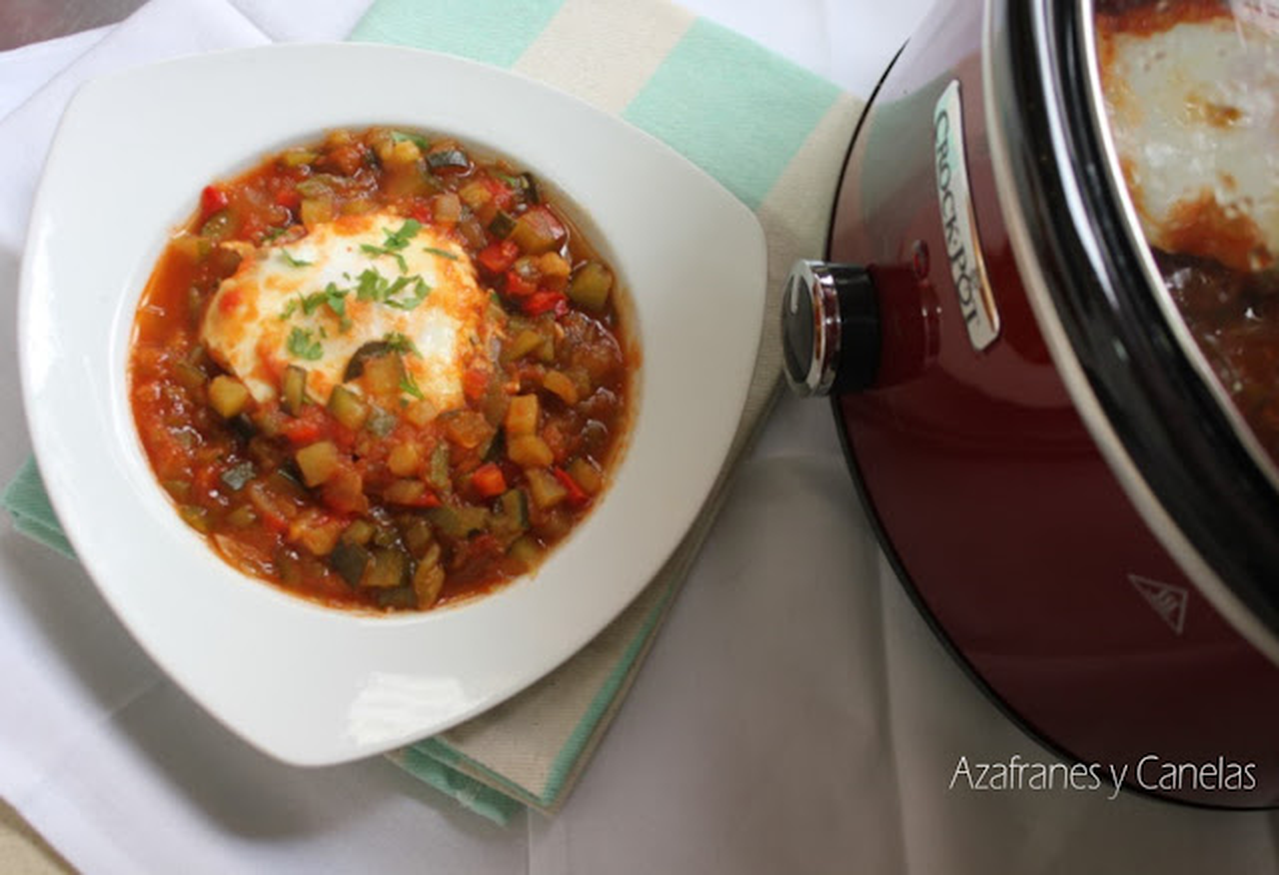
Point x=1060, y=294 and the poached egg seen at x=350, y=308 differ in depth, and the closer of them is point x=1060, y=294.
Measured from the camera, the closer of point x=890, y=330 and point x=556, y=478 is point x=890, y=330.
Measured from the camera, point x=296, y=554 is 42.3 cm away.
As the crow flies, the poached egg seen at x=350, y=308 to point x=1060, y=294 is 22.7 cm.
